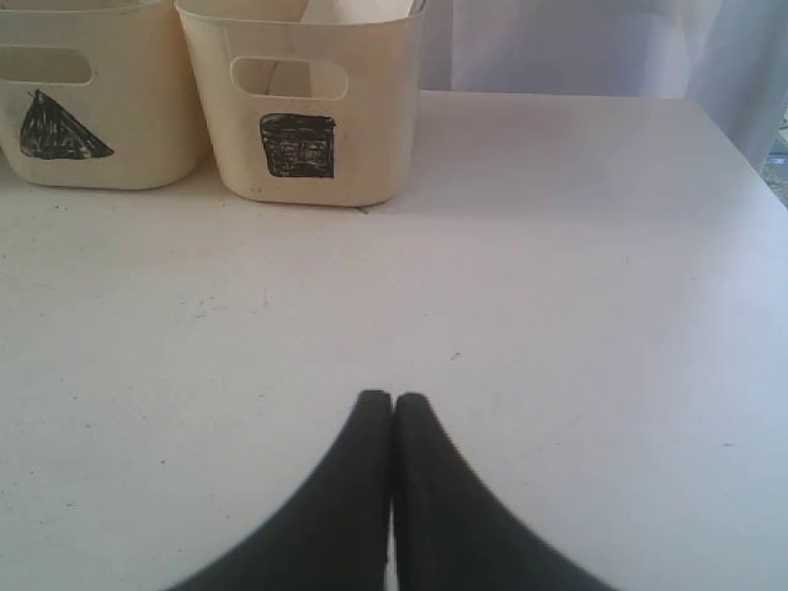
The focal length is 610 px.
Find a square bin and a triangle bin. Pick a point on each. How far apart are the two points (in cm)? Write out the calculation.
Square bin: pixel (308, 137), depth ~ 44.1 cm
Triangle bin: pixel (111, 122), depth ~ 46.1 cm
Gap across the image ~ 15.1 cm
Depth gap = 46.1 - 44.1 = 2.0 cm
Straight-line distance = sqrt(gap across the image**2 + depth gap**2) = sqrt(15.1**2 + 2.0**2) = 15.2 cm
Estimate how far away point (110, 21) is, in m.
0.414
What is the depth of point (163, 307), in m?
0.388
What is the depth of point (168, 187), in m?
0.521
